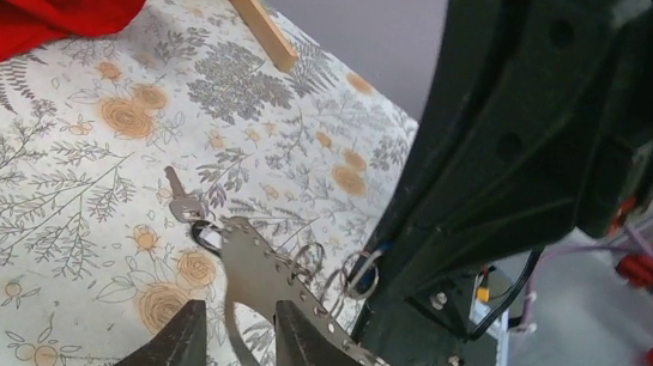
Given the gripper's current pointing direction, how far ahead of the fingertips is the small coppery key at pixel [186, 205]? about 17.7 centimeters
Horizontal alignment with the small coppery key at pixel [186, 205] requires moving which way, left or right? left
